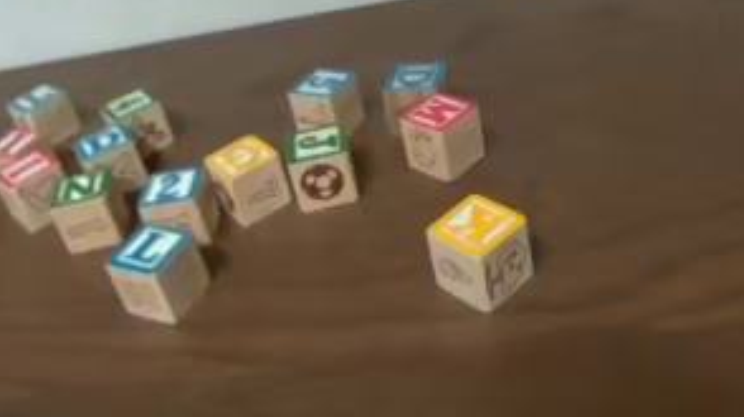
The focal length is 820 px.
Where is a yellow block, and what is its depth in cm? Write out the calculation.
Pixel: (244, 155)
Edge pixels: (210, 173), (266, 144)
Span in pixels = √((266 − 210)² + (173 − 144)²) = 63 px
Real span ≈ 3.1 cm
Depth = focal length × real span / span in pixels = 820 × 3.1 / 63 = 40.3 cm
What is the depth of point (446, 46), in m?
0.530
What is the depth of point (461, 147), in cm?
40.4
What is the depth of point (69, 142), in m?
0.527
